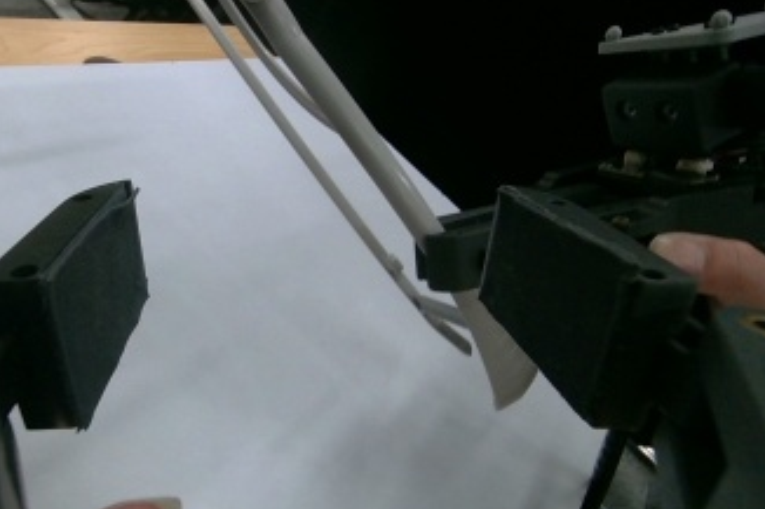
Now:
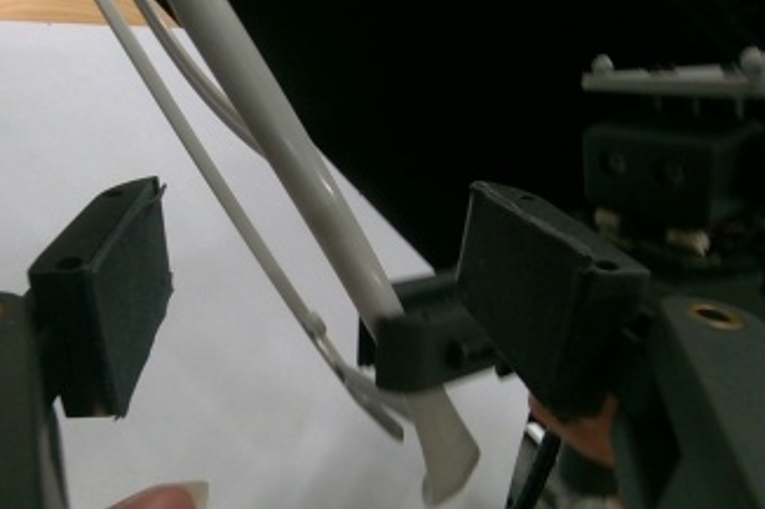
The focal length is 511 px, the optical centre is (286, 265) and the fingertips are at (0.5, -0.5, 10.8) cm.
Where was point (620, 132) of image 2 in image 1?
[631, 85]
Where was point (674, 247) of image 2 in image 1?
[680, 172]
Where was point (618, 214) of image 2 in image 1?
[642, 154]
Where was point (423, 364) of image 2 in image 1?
[462, 268]
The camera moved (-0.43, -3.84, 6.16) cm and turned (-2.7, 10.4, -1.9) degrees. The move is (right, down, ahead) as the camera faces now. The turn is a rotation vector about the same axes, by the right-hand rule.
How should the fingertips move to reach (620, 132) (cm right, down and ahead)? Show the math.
Same point in image 1: (631, 85)
Lens distortion: small
Corrected for the turn = (631, 85) rotated by (2.7, -10.4, 1.9) degrees = (519, 86)
Disparity in x = 519 − 620 = -101 px
Pixels from centre = 519 − 286 = 233 px
Depth = (focal length × move right − pixels from centre × move ahead) / disparity = (511 × (-0.43) − 233 × 6.16) / (-101) = (-219.73 − 1435.28) / (-101) = -1655.01 / (-101) = 16.4 cm
Right of the camera = (x − centre x) × depth / focal length = (620 − 286) × 16.4 / 511 = 10.7 cm
Down from the camera = (y − centre y) × depth / focal length = (132 − 265) × 16.4 / 511 = -4.3 cm
From the fingertips = (right, down, depth) − fingertips = (10.7, -4.3, 16.4) − (0.5, -0.5, 10.8) = (10.2, -3.8, 5.6) cm
If I closed now, would that point be between the fingertips? no
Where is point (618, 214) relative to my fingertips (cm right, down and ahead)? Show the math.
Same point in image 1: (642, 154)
Lens distortion: small
Corrected for the turn = (642, 154) rotated by (2.7, -10.4, 1.9) degrees = (525, 150)
Disparity in x = 525 − 618 = -93 px
Pixels from centre = 525 − 286 = 239 px
Depth = (focal length × move right − pixels from centre × move ahead) / disparity = (511 × (-0.43) − 239 × 6.16) / (-93) = (-219.73 − 1472.24) / (-93) = -1691.97 / (-93) = 18.2 cm
Right of the camera = (x − centre x) × depth / focal length = (618 − 286) × 18.2 / 511 = 11.8 cm
Down from the camera = (y − centre y) × depth / focal length = (214 − 265) × 18.2 / 511 = -1.8 cm
From the fingertips = (right, down, depth) − fingertips = (11.8, -1.8, 18.2) − (0.5, -0.5, 10.8) = (11.3, -1.3, 7.4) cm
If I closed now, would that point be between the fingertips? no
